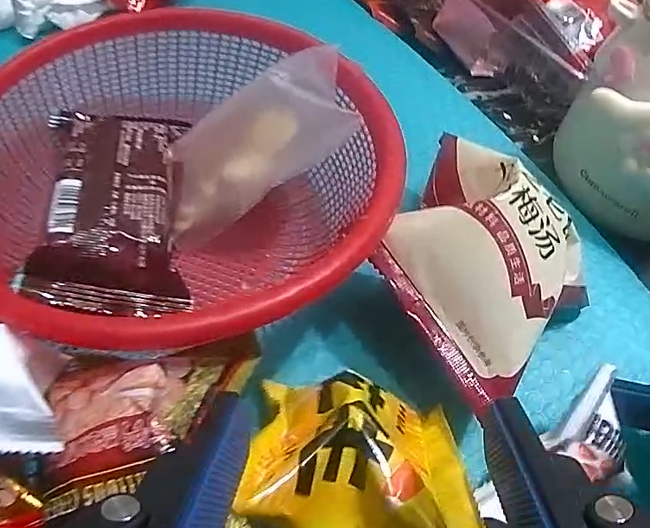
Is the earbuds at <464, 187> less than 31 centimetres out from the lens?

I don't see any earbuds in this image.

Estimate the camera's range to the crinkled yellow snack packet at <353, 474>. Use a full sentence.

Measured from the camera, the crinkled yellow snack packet at <353, 474> is 13.1 centimetres away.

